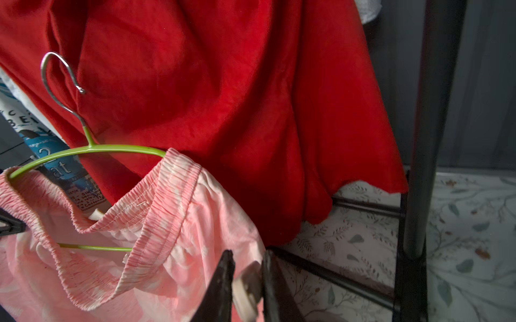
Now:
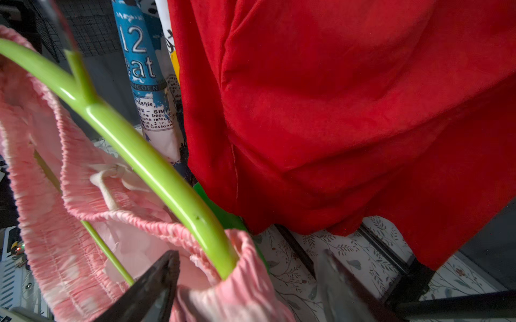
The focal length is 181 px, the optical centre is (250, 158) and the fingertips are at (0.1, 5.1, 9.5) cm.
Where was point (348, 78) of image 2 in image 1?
[177, 95]
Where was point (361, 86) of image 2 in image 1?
[195, 95]
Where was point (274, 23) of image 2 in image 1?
[97, 92]
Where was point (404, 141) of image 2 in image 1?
[265, 109]
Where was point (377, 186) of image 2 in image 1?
[292, 152]
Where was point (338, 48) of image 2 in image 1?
[150, 85]
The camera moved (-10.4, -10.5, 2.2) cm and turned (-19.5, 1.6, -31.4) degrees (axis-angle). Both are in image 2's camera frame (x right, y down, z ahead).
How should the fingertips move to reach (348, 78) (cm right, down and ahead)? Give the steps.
In image 1: (177, 95)
Lens distortion: small
Without the rotation = (177, 95) rotated by (19.5, -1.6, 31.4) degrees = (227, -27)
Disparity in x = 227 - 348 = -121 px
Pixels from centre = 227 - 250 = -23 px
Depth = (focal length * move right - pixels from centre * move ahead) / disparity = (181 * (-10.4) - (-23) * 2.2) / (-121) = (-1882.4 - (-50.6)) / (-121) = -1831.8 / (-121) = 15.1 cm
Right of the camera: about 8.2 cm
Down from the camera: about -6.2 cm
From the fingertips = (right, down, depth) - fingertips = (8.2, -6.2, 15.1) - (0.1, 5.1, 9.5) = (8.1, -11.3, 5.6) cm
Would closing now pinch that exact spot? no
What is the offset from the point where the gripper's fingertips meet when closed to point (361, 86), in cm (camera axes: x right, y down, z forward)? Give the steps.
In image 1: (195, 95)
Lens distortion: small
Without the rotation = (195, 95) rotated by (19.5, -1.6, 31.4) degrees = (246, -13)
Disparity in x = 246 - 361 = -115 px
Pixels from centre = 246 - 250 = -4 px
Depth = (focal length * move right - pixels from centre * move ahead) / disparity = (181 * (-10.4) - (-4) * 2.2) / (-115) = (-1882.4 - (-8.8)) / (-115) = -1873.6 / (-115) = 16.3 cm
Right of the camera: about 10.1 cm
Down from the camera: about -6.0 cm
From the fingertips = (right, down, depth) - fingertips = (10.1, -6.0, 16.3) - (0.1, 5.1, 9.5) = (10.0, -11.1, 6.8) cm
Would closing now pinch that exact spot? no
